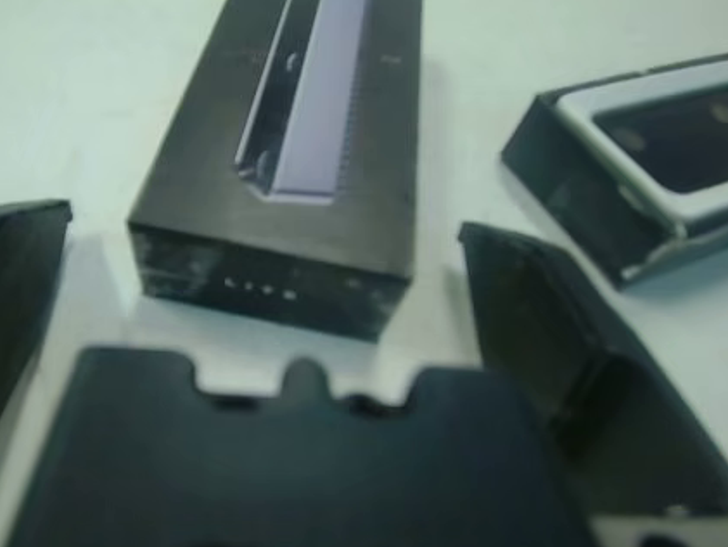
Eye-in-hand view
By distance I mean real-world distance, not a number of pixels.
### Determine the distance from the spot at pixel column 33, row 248 to the spot at pixel column 182, row 32. A rough figure will do. Tell me briefly.
It's about 11 centimeters.

### How far from the spot at pixel column 358, row 364 is the spot at pixel column 490, row 132? A rough figure will do. Tell me briefly.
I get 9 centimeters.

### Checking: how far is the spot at pixel column 206, row 108 from my camera right now? A rough figure will do. Tell me briefly.
Close to 11 centimeters.

### From the camera, how far is the spot at pixel column 33, row 248? A rough figure will do. Tell me briefly.
9 centimeters from the camera.

### Would you say the spot at pixel column 690, row 317 lies more than 6 centimeters from where the camera is?
Yes.

